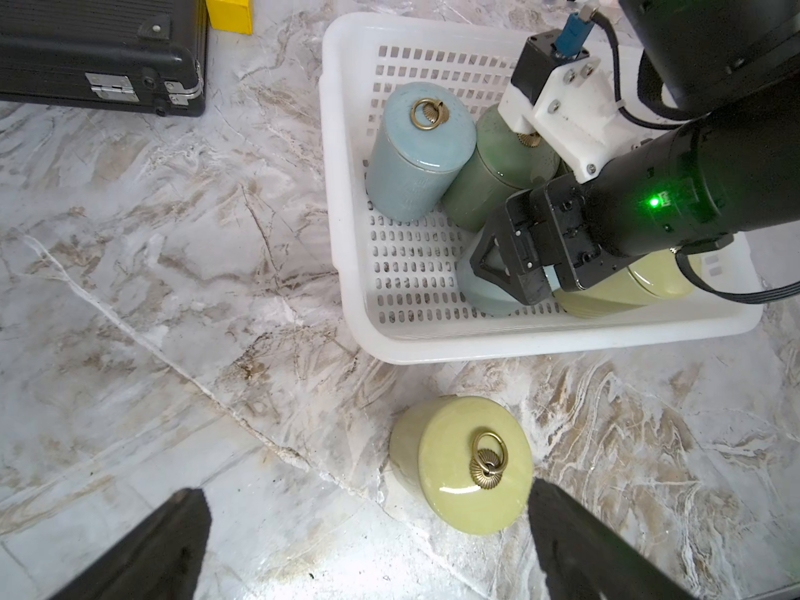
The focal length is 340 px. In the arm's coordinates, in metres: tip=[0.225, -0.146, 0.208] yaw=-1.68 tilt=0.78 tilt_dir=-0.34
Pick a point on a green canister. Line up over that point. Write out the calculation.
Green canister: pixel (512, 163)
Spot straight below the gripper: (318, 446)
Gap right in the image ≈ 0.141 m
Gap up in the image ≈ 0.204 m
Image right, in the arm's axes = (cos(yaw), sin(yaw)) = (cos(-1.68), sin(-1.68)) = (-0.109, -0.994)
Image up, in the arm's axes = (-sin(yaw), cos(yaw)) = (0.994, -0.109)
Move = gap right × image right + gap up × image up = 0.141 × (-0.109, -0.994) + 0.204 × (0.994, -0.109) = (0.187, -0.162) m
Target = tip + move = (0.225, -0.146) + (0.187, -0.162) = (0.412, -0.308) m
Distance to move = √(0.187² + (-0.162)²) = 0.247 m
Lined up to begin with (within 0.02 m)? 0.247 ≥ 0.02, so no
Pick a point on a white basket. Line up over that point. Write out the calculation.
White basket: pixel (412, 321)
Spot straight below the gripper: (318, 446)
Gap right in the image ≈ 0.083 m
Gap up in the image ≈ 0.102 m
Image right, in the arm's axes = (cos(yaw), sin(yaw)) = (cos(-1.68), sin(-1.68)) = (-0.109, -0.994)
Image up, in the arm's axes = (-sin(yaw), cos(yaw)) = (0.994, -0.109)
Move = gap right × image right + gap up × image up = 0.083 × (-0.109, -0.994) + 0.102 × (0.994, -0.109) = (0.092, -0.094) m
Target = tip + move = (0.225, -0.146) + (0.092, -0.094) = (0.317, -0.240) m
Distance to move = √(0.092² + (-0.094)²) = 0.132 m
Lined up to begin with (within 0.02 m)? 0.132 ≥ 0.02, so no
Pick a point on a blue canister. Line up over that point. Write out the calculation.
Blue canister: pixel (426, 138)
Spot straight below the gripper: (318, 446)
Gap right in the image ≈ 0.065 m
Gap up in the image ≈ 0.210 m
Image right, in the arm's axes = (cos(yaw), sin(yaw)) = (cos(-1.68), sin(-1.68)) = (-0.109, -0.994)
Image up, in the arm's axes = (-sin(yaw), cos(yaw)) = (0.994, -0.109)
Move = gap right × image right + gap up × image up = 0.065 × (-0.109, -0.994) + 0.210 × (0.994, -0.109) = (0.202, -0.087) m
Target = tip + move = (0.225, -0.146) + (0.202, -0.087) = (0.427, -0.233) m
Distance to move = √(0.202² + (-0.087)²) = 0.220 m
Lined up to begin with (within 0.02 m)? 0.220 ≥ 0.02, so no
